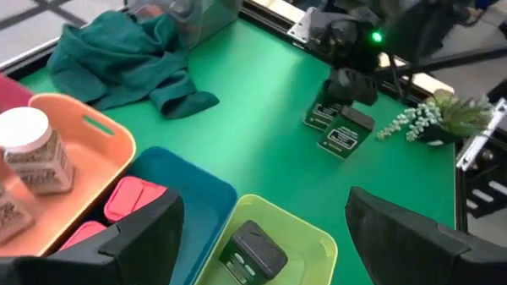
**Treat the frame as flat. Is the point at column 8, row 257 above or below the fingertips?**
In the frame, the point at column 8, row 257 is below the fingertips.

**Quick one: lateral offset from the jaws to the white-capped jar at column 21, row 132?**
Should be 215 millimetres to the left.

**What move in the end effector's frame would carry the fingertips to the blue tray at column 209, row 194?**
The gripper should go 51 millimetres to the left, 117 millimetres down and 226 millimetres forward.

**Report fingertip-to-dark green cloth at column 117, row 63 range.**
411 millimetres, roughly.

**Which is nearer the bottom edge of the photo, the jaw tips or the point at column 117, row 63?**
The jaw tips are closer to the bottom edge than the point at column 117, row 63.

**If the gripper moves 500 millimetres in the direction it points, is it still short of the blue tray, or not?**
no

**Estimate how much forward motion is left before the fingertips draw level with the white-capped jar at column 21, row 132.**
The white-capped jar at column 21, row 132 is 148 millimetres ahead.

